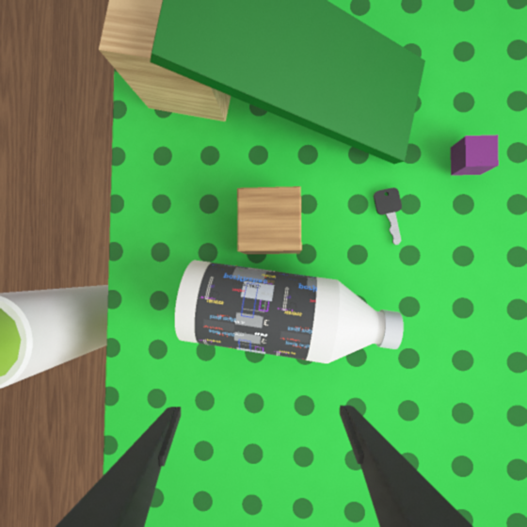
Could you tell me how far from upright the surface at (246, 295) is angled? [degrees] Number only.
66
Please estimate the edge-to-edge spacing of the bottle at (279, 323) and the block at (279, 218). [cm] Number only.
1.2
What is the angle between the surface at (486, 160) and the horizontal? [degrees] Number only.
0
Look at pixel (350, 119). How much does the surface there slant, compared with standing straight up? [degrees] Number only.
62
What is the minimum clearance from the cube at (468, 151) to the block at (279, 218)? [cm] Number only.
13.8
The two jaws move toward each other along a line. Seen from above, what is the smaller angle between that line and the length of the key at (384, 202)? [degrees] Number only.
79
